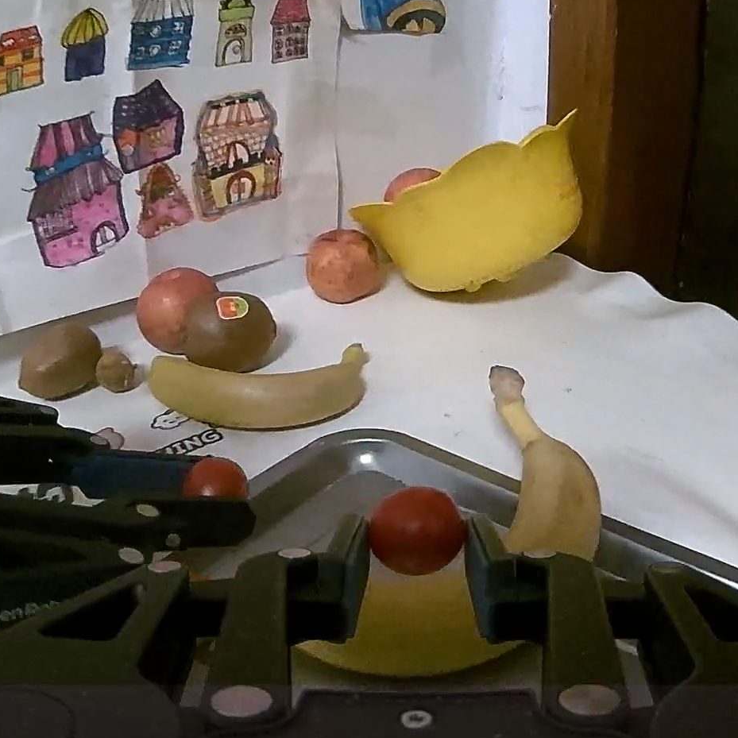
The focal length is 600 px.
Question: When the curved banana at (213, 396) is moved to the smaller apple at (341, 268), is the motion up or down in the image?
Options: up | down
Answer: up

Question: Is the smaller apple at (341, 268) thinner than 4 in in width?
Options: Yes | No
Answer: Yes

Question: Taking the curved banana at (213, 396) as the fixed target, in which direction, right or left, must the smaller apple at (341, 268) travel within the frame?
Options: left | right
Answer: left

